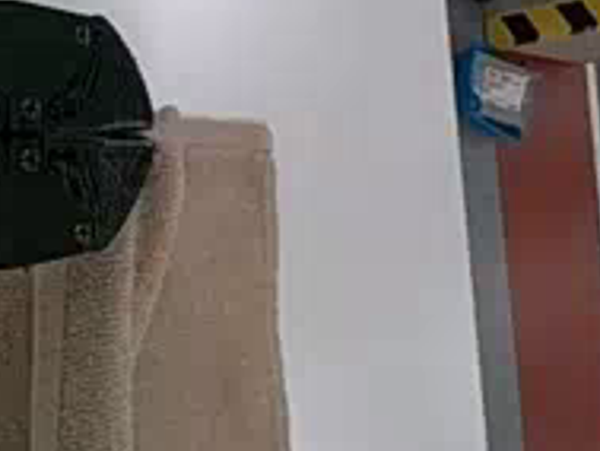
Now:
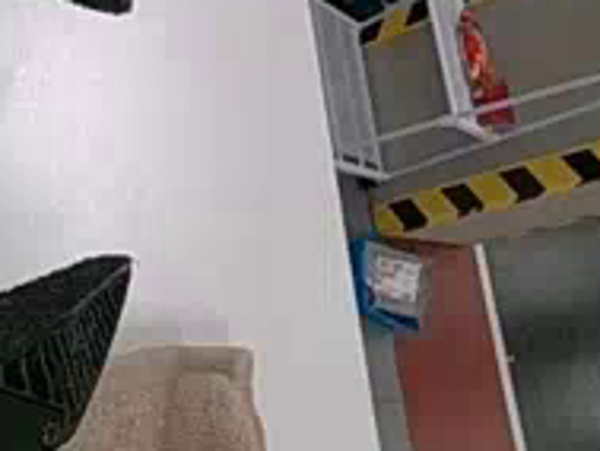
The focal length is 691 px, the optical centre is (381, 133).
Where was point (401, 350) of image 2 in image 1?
[502, 157]
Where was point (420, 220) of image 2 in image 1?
[532, 35]
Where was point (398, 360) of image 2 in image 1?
[499, 165]
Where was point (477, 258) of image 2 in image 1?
[588, 78]
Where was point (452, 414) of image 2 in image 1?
[546, 218]
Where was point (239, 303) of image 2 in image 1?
[355, 72]
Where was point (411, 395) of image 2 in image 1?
[508, 197]
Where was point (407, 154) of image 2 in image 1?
out of view
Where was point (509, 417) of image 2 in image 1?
out of view
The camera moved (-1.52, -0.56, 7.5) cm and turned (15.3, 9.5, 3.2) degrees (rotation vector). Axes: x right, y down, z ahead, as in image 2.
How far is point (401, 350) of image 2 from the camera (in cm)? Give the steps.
In image 1: (502, 157)
Lens distortion: small
Corrected for the turn = (502, 157) rotated by (-15.3, -9.5, -3.2) degrees = (395, 343)
Disparity in y = 343 - 350 = -7 px, too small to triangulate
Depth by eye ~ 211.4 cm
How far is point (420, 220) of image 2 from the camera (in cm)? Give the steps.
In image 1: (532, 35)
Lens distortion: small
Corrected for the turn = (532, 35) rotated by (-15.3, -9.5, -3.2) degrees = (414, 216)
Disparity in x = 414 - 420 = -6 px, too small to triangulate
Depth by eye ~ 213.0 cm
